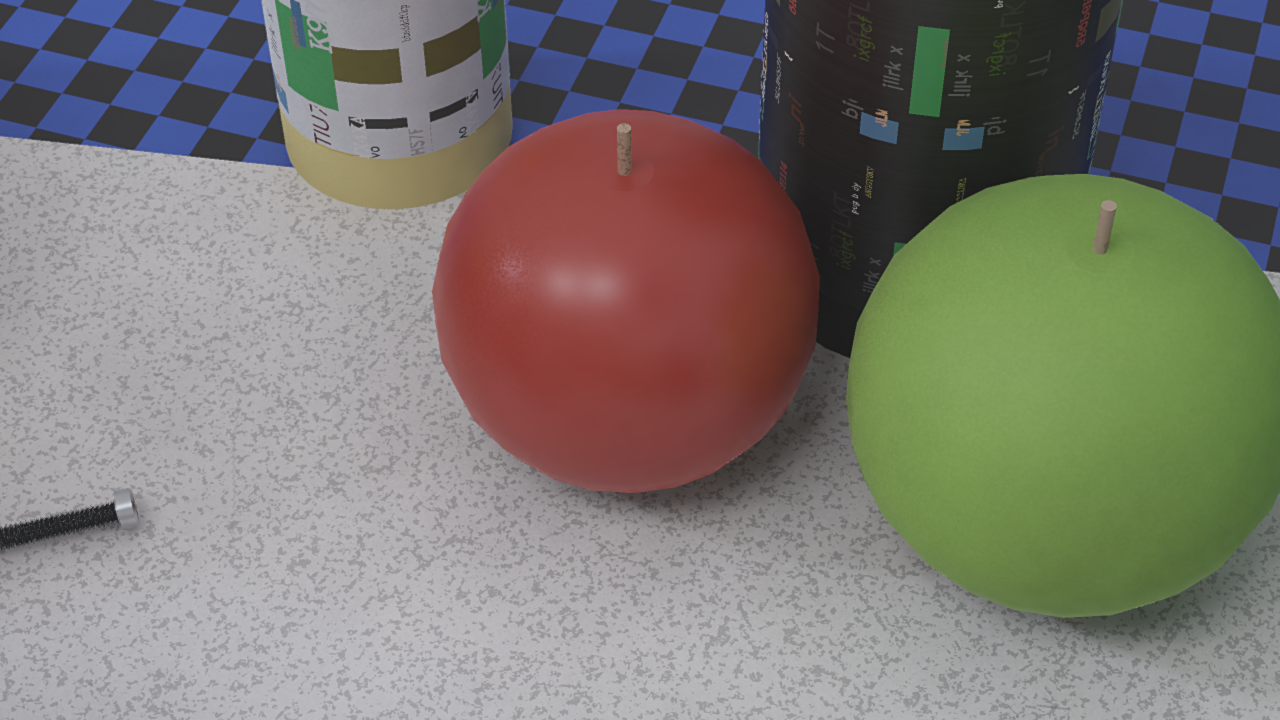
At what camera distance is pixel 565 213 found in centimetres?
39.9

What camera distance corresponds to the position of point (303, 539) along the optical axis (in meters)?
0.434

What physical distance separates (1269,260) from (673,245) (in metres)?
0.154

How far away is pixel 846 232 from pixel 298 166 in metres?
0.130

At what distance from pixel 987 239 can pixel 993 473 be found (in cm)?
4.1

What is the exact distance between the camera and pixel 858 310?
17.82 inches

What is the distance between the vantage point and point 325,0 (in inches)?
17.80

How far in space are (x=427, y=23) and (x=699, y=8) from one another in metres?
0.100

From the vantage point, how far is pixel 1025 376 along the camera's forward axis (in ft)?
1.220

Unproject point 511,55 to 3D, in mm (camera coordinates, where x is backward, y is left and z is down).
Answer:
(-529, 30, -71)

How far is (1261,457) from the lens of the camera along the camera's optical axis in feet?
1.249

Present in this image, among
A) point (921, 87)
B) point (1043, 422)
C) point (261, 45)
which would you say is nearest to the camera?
point (1043, 422)

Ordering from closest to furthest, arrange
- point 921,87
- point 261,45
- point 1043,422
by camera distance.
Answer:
1. point 1043,422
2. point 921,87
3. point 261,45

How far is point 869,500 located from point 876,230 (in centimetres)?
5.2

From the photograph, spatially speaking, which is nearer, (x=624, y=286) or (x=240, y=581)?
(x=624, y=286)

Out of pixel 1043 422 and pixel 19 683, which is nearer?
pixel 1043 422

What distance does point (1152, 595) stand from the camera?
1.288 feet

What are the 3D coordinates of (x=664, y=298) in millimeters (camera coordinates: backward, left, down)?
(-394, -4, -11)

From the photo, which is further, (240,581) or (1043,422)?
(240,581)

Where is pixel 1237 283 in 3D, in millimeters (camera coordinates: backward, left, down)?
(-384, -101, -13)

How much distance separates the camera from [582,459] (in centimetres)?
40.8

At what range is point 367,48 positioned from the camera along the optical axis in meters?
0.460
